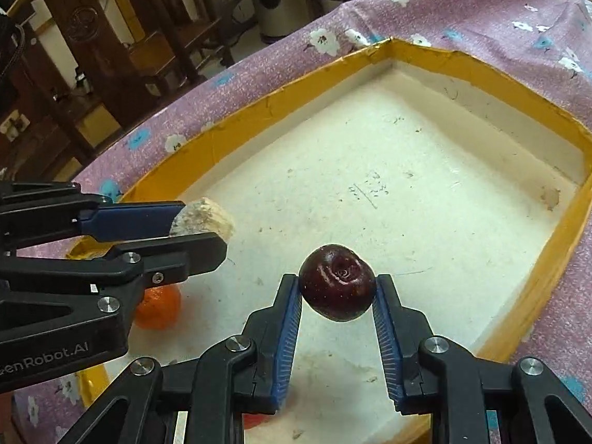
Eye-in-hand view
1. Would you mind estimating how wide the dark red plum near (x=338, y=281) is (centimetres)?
Looks like 2.9 centimetres.
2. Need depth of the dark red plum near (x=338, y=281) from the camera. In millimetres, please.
Its depth is about 109 millimetres.
